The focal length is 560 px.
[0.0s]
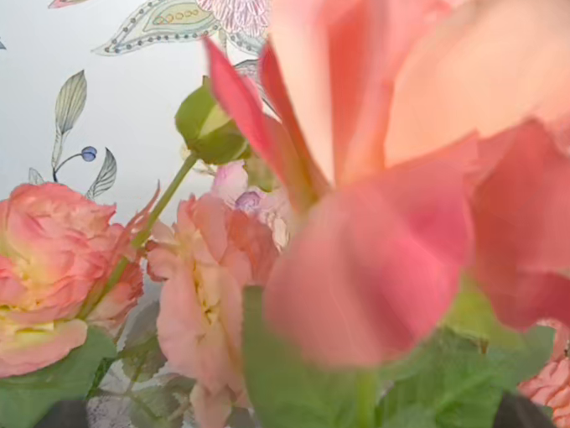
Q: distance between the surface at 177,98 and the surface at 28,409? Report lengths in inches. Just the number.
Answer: 12.7
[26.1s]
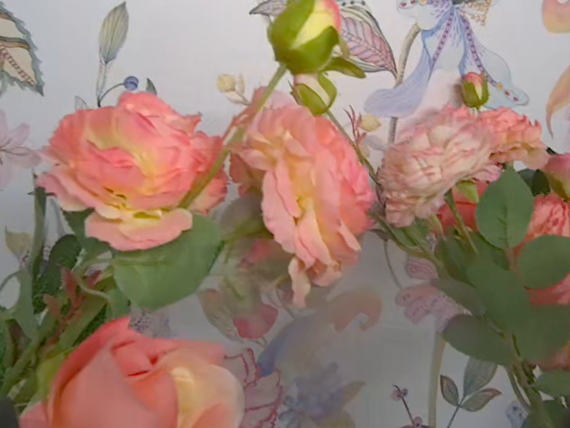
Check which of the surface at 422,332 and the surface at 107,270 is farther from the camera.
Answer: surface at 422,332
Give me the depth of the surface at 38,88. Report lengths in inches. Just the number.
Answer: 18.4
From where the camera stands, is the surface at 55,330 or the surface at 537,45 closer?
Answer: surface at 55,330
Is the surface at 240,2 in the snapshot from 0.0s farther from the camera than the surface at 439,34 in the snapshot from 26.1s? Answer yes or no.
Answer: no
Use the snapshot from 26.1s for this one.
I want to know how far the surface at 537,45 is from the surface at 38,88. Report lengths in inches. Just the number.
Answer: 19.5
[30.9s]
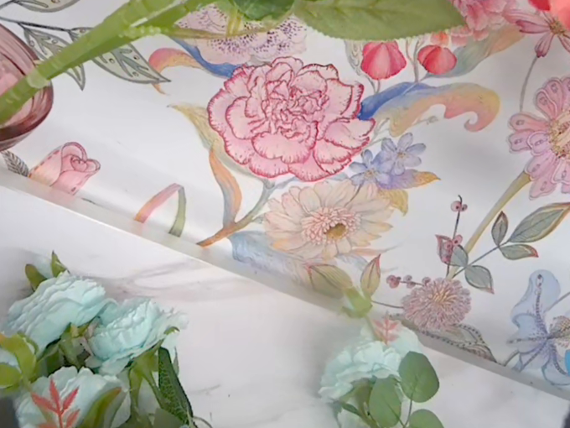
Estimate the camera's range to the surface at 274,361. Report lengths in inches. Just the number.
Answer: 20.9
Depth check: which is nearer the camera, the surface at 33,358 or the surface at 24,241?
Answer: surface at 33,358
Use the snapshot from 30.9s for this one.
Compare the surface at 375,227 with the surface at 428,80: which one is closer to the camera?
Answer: surface at 428,80
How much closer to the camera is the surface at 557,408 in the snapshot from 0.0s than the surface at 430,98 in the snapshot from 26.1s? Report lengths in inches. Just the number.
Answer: 9.6
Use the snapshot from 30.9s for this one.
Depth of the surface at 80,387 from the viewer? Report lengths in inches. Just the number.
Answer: 13.6
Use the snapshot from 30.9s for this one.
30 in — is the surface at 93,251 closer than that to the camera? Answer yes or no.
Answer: yes
